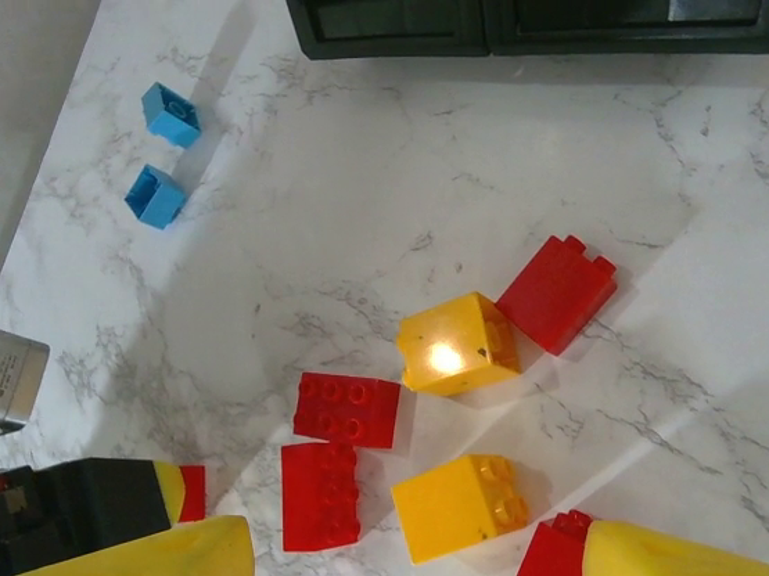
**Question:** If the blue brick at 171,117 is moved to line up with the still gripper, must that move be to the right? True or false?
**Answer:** true

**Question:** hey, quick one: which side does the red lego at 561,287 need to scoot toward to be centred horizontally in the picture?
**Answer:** left

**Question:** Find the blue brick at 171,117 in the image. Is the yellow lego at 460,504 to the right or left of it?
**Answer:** right

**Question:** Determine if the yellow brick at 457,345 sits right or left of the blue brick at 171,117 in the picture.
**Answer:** right

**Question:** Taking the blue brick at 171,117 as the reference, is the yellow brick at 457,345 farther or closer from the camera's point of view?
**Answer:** closer

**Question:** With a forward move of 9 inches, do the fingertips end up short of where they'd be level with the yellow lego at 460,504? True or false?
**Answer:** false

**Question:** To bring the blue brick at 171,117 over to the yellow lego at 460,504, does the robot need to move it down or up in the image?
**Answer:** down

